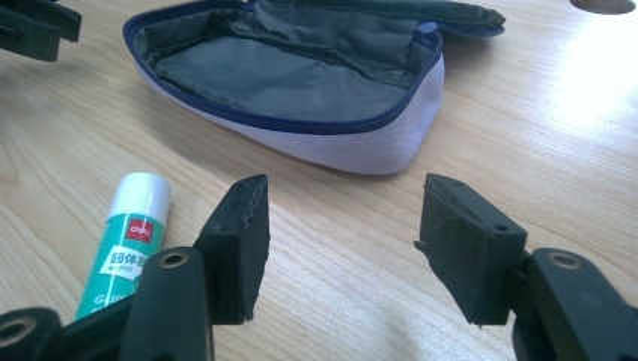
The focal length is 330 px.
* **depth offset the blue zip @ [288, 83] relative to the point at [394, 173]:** 5.2 centimeters
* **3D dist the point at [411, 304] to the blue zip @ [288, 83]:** 16.7 centimeters
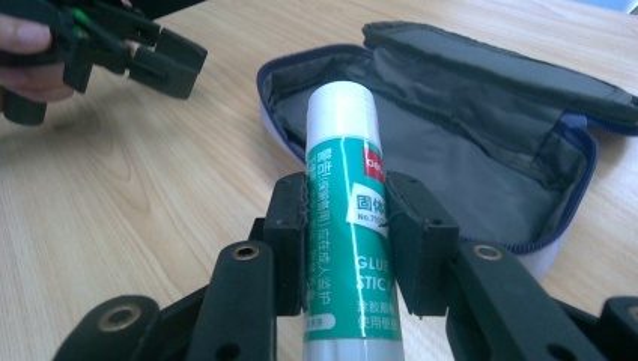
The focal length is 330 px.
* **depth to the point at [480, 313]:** 5.9 centimeters
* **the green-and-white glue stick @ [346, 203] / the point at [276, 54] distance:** 29.6 centimeters
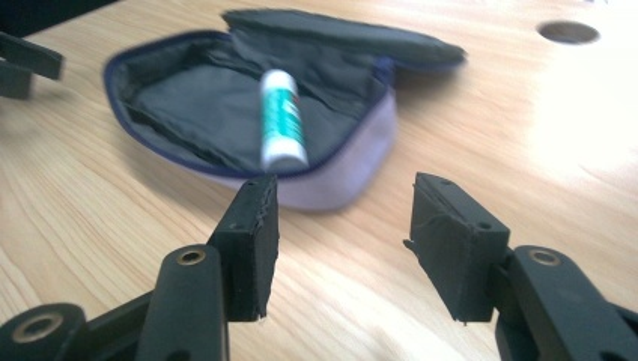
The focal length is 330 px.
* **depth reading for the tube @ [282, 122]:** 19.8 centimeters
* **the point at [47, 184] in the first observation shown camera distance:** 19.7 centimeters
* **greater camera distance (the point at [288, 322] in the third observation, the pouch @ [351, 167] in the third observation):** The pouch @ [351, 167] in the third observation
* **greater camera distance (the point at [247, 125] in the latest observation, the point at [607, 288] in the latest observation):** The point at [247, 125] in the latest observation
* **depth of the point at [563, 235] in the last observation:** 16.7 centimeters
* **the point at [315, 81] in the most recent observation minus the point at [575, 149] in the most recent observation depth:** 5.9 centimeters
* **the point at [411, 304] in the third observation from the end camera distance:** 13.5 centimeters
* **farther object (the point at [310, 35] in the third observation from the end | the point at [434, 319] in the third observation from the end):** The point at [310, 35] in the third observation from the end
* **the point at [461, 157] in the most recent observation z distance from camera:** 21.0 centimeters
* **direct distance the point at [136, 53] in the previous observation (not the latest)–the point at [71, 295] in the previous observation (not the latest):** 15.3 centimeters
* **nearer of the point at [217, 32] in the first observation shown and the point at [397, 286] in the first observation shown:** The point at [397, 286] in the first observation shown
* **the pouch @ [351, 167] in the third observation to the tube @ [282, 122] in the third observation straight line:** 5.3 centimeters
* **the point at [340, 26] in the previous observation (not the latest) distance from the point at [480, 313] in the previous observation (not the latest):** 37.9 centimeters
